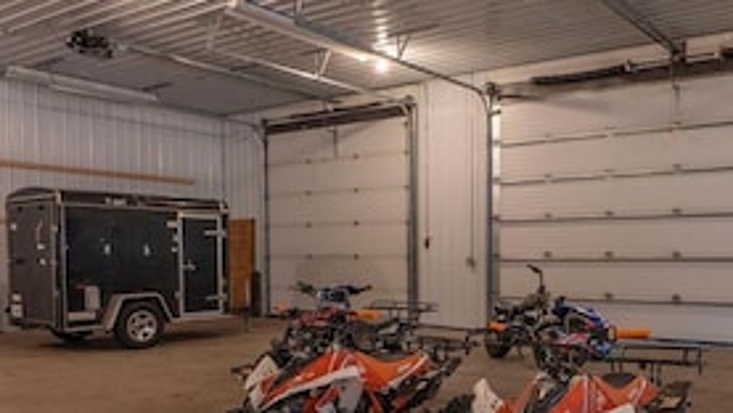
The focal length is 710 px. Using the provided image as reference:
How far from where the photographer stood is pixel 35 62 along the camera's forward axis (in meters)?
12.2

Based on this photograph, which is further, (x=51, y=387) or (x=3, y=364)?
(x=3, y=364)

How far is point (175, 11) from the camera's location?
9544 millimetres

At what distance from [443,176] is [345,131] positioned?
8.19 feet

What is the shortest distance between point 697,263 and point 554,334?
23.3 ft

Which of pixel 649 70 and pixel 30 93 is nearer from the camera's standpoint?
pixel 649 70

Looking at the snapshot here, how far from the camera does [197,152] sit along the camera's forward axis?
14940mm

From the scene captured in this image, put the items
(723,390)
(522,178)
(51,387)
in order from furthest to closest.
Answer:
(522,178)
(51,387)
(723,390)

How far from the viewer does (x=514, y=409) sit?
2653mm

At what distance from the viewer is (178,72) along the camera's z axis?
1237cm

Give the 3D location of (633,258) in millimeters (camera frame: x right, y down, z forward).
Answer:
(3845, 732, 9645)

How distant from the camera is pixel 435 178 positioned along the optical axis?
475 inches

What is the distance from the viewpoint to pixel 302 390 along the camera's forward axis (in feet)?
11.5

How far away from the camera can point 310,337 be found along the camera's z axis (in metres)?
4.11

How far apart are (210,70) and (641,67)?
21.5ft

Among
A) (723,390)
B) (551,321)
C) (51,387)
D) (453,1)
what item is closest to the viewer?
(551,321)

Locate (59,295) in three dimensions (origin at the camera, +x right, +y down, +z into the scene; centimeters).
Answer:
(-379, 118, 969)

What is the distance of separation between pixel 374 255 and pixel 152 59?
472cm

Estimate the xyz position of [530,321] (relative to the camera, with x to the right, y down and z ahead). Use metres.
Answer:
(1.57, 1.09, 6.45)

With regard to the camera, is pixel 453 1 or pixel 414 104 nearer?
pixel 453 1

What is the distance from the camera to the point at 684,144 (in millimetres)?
9283

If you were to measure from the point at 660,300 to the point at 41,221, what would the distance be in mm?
8310

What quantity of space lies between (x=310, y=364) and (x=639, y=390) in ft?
5.38
